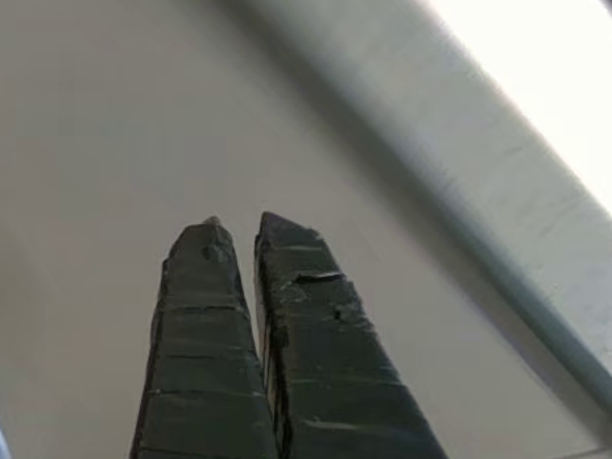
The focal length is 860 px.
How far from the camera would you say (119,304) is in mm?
409

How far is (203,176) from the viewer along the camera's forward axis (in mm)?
348

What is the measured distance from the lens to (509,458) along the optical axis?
0.403m

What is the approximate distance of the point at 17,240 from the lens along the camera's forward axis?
0.397m

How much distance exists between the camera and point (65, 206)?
0.377 meters

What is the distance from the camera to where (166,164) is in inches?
13.70

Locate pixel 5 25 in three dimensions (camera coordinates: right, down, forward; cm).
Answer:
(-11.6, -7.9, 32.5)

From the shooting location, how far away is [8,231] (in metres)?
0.395

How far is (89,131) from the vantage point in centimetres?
34.7

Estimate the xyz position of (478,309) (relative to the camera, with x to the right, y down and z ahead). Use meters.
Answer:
(0.067, 0.033, 0.356)

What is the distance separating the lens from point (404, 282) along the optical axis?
357 mm
